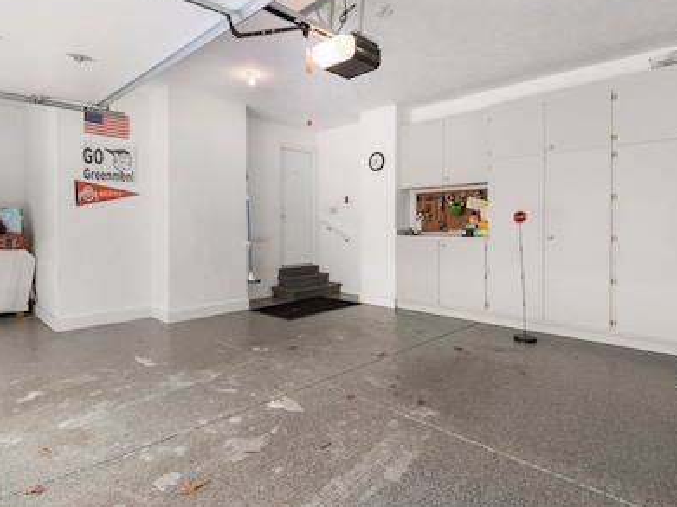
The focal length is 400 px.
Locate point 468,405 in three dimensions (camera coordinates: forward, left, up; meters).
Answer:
(3.04, -0.90, -1.07)

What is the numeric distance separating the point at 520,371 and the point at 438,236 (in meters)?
2.54

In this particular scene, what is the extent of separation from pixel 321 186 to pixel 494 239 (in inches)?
141

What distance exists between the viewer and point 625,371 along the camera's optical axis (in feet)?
12.8

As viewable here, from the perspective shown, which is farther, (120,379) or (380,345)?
(380,345)

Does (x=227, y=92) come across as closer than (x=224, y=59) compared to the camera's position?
No

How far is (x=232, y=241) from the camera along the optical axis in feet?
19.4

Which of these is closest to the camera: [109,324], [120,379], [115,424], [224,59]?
[115,424]

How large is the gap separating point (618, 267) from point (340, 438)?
3.78 m

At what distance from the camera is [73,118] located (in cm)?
464

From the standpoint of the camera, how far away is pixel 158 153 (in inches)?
205

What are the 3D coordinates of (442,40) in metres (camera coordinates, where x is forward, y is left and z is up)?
(3.96, -0.99, 2.10)

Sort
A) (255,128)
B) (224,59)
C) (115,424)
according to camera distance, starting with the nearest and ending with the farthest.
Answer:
(115,424) < (224,59) < (255,128)

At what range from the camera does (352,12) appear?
3364 millimetres

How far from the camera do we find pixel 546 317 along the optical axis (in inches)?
201

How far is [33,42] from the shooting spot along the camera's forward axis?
9.17 ft

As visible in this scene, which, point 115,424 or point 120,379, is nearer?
point 115,424

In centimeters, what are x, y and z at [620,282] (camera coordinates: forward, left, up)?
(462, -295, -29)

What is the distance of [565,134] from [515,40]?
1382 mm

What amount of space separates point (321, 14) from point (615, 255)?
155 inches

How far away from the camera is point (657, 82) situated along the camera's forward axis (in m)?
4.32

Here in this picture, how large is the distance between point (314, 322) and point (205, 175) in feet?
8.37

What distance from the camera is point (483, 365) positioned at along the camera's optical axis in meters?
3.92
